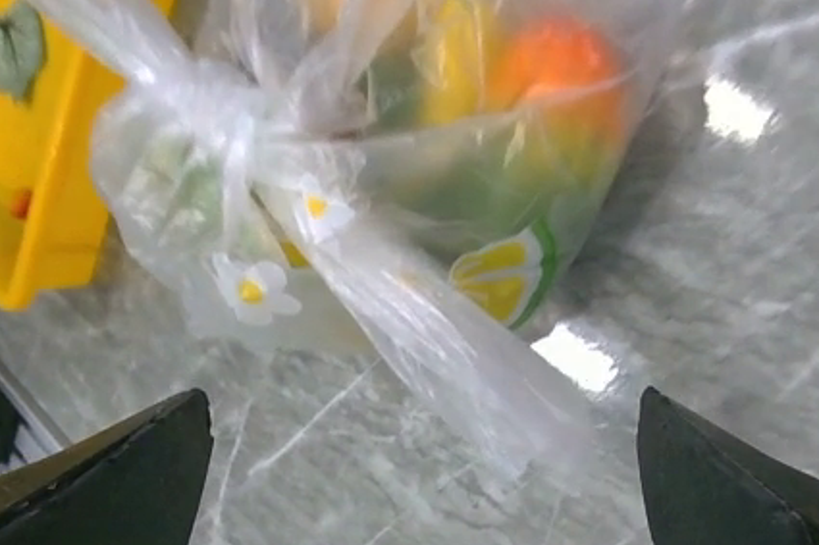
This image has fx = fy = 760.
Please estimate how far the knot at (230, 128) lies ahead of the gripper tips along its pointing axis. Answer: ~16.2 centimeters.
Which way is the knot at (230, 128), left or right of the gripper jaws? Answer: Left.
